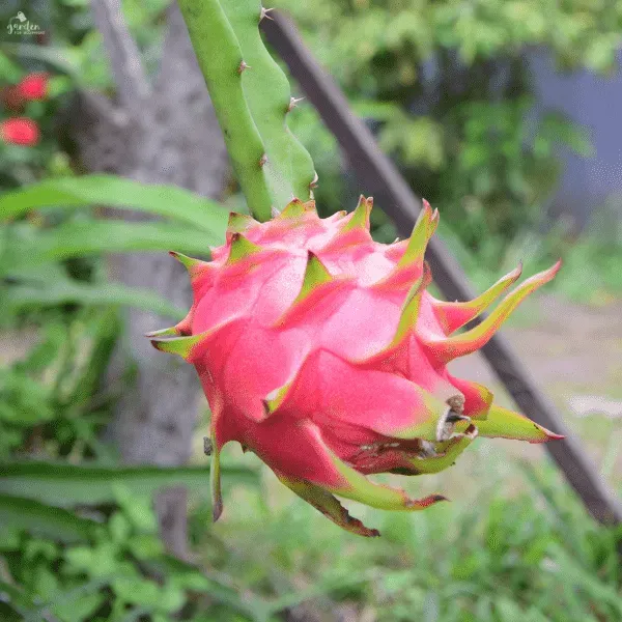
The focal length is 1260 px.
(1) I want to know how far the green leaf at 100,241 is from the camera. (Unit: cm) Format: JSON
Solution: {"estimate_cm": 94.9}
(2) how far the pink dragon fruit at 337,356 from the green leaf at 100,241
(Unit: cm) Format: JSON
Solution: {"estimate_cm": 57.9}
